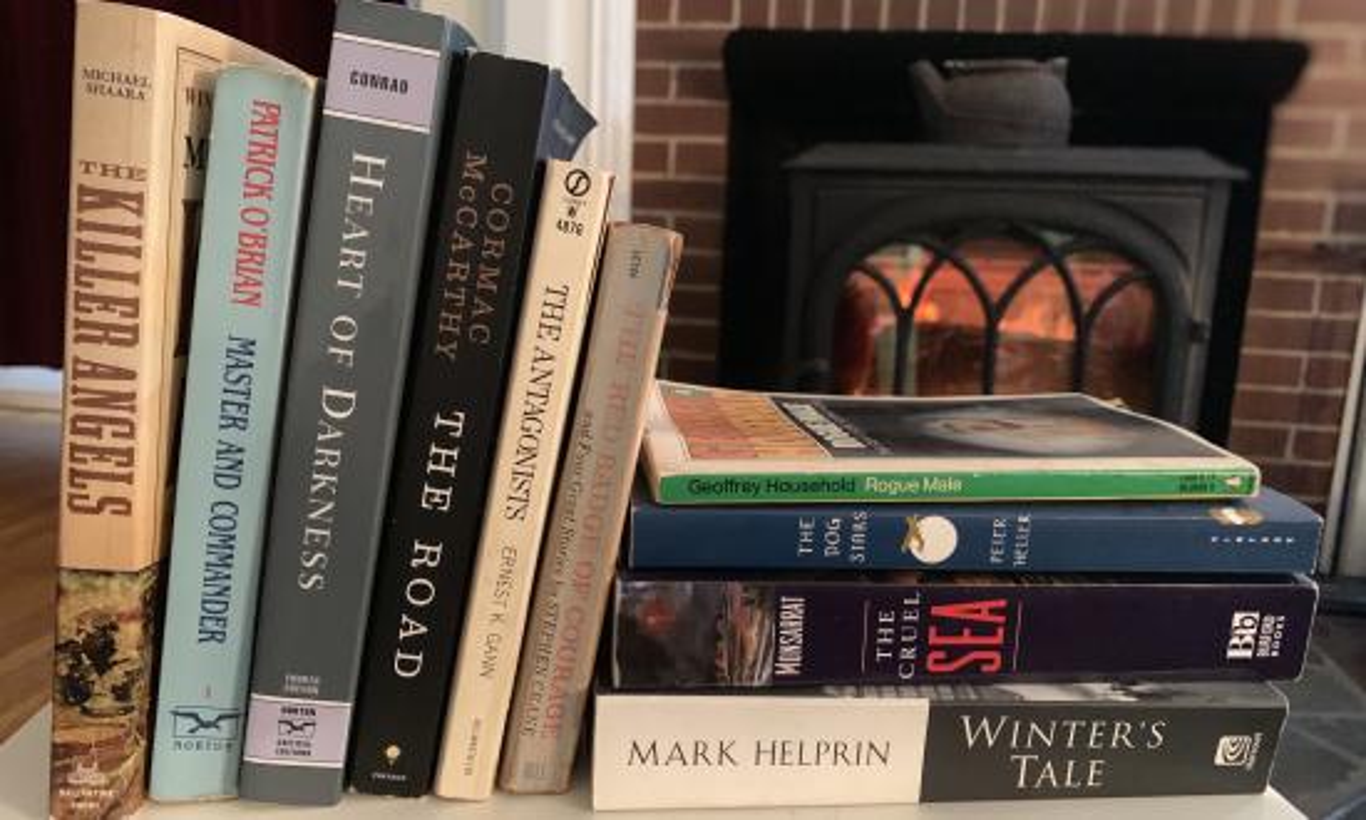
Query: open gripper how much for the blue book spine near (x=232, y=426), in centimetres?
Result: 2.4
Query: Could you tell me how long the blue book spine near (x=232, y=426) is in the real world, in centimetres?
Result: 20.2
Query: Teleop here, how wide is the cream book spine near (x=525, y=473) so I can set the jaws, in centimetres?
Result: 1.6
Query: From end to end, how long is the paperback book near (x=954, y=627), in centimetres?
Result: 20.6
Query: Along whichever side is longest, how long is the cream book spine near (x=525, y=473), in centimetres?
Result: 18.2
